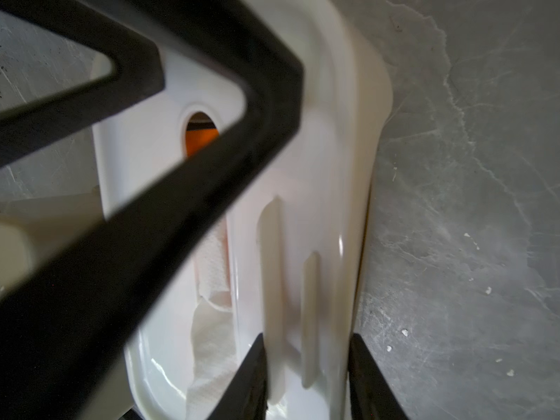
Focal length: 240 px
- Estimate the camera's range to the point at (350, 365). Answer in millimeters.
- Approx. 84 mm.
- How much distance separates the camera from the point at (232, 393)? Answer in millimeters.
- Approx. 66 mm.
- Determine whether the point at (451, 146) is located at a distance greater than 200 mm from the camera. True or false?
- False.
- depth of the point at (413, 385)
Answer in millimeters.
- Approx. 161 mm.
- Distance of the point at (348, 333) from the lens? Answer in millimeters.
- Approx. 78 mm.
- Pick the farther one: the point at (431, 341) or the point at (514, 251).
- The point at (431, 341).
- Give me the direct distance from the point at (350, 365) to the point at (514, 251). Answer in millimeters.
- Approx. 123 mm.
